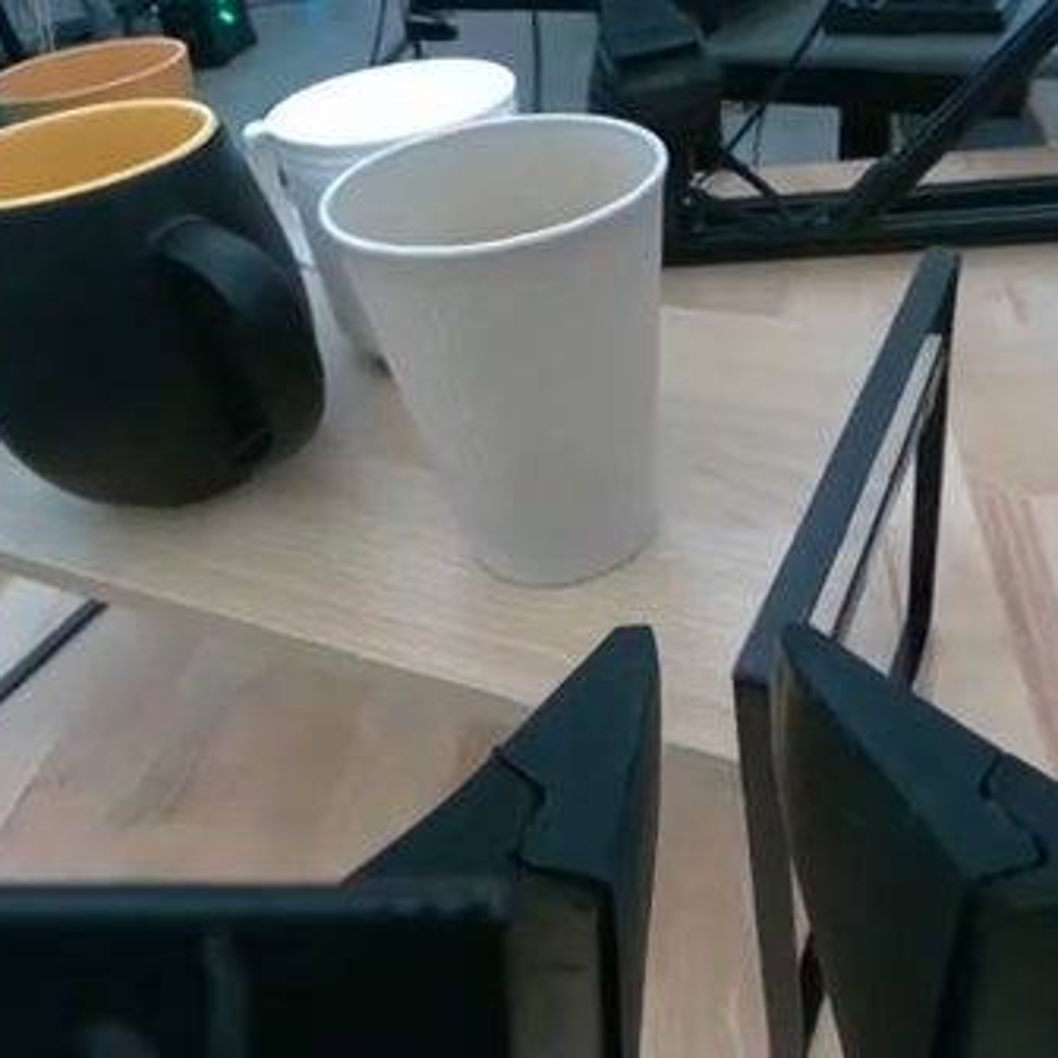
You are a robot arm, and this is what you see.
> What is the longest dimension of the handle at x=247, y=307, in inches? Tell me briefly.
Judging from the image, the handle at x=247, y=307 is about 2.5 inches long.
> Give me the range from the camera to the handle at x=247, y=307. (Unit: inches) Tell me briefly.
From the lens, the handle at x=247, y=307 is about 10.4 inches away.
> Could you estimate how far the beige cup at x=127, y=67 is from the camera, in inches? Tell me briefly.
The range from the camera to the beige cup at x=127, y=67 is 16.0 inches.
